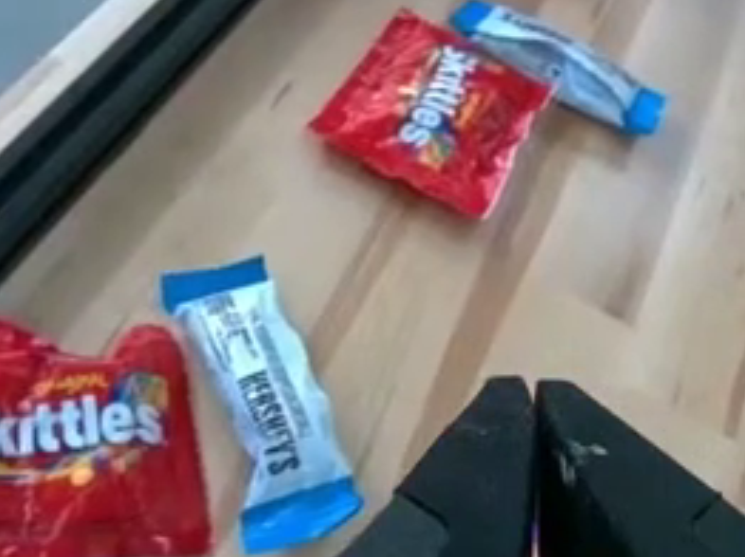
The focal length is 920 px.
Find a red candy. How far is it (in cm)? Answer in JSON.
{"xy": [427, 115], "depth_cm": 34.3}
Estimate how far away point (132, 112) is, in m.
0.309
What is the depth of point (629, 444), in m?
0.086
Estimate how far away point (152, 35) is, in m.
0.322
